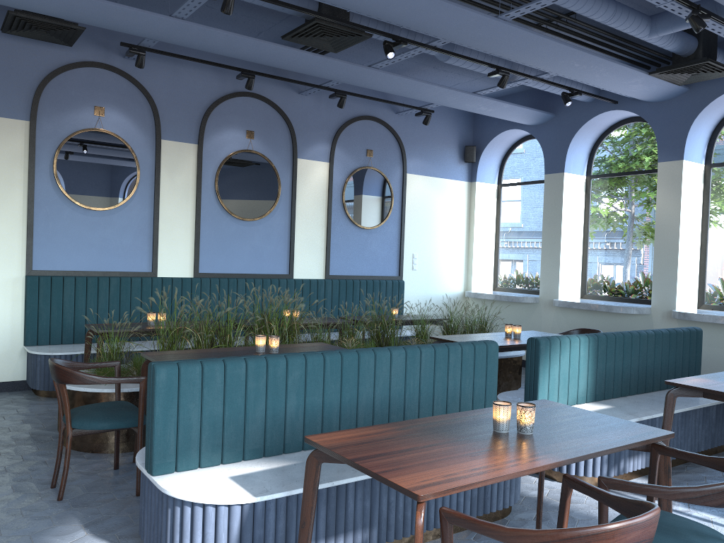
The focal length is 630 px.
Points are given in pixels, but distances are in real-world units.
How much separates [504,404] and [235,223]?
5.41 meters

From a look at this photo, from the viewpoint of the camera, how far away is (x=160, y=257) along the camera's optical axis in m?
7.01

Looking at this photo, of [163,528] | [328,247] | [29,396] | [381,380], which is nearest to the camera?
[163,528]

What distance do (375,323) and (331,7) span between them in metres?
2.97

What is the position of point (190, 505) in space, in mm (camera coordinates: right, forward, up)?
(-716, 2619, -976)

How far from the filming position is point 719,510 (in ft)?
12.5

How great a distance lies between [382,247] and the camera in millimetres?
8778

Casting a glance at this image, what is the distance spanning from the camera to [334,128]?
27.1ft

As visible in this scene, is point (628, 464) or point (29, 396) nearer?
point (628, 464)

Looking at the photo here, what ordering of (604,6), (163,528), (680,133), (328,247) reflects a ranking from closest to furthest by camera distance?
(163,528), (604,6), (680,133), (328,247)

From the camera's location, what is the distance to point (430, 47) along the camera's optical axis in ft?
19.5

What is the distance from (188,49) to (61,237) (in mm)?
2521

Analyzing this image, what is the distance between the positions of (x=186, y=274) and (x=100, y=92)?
2.13 meters

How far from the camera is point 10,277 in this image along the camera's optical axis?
617 cm

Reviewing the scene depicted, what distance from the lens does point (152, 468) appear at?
2.78 metres

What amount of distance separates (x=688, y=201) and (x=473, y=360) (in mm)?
4603

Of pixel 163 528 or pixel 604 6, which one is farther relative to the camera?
pixel 604 6

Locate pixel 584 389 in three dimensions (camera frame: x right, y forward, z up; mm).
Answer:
(1619, 4564, -857)

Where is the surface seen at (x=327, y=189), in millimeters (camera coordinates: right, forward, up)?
(-459, 8223, 1071)

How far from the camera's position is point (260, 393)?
3065 millimetres

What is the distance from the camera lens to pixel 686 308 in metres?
7.19

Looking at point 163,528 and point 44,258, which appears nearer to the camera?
point 163,528

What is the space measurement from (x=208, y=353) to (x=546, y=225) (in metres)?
5.66
